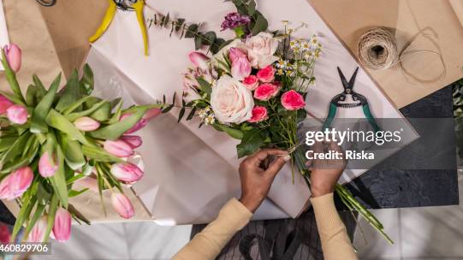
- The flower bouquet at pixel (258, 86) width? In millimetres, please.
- 274 millimetres
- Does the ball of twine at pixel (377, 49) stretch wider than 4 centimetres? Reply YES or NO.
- YES
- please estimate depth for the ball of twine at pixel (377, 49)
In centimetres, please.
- 133.5 centimetres
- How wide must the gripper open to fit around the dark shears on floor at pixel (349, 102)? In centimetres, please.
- 10.4 centimetres
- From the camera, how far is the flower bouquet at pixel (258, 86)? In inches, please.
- 47.6 inches
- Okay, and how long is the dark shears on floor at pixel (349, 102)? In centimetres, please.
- 15.3 centimetres
